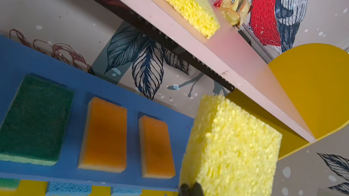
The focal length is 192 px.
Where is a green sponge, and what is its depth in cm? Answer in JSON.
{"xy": [33, 119], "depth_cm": 26.1}
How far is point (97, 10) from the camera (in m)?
0.416
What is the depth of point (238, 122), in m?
0.111
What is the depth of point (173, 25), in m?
0.135
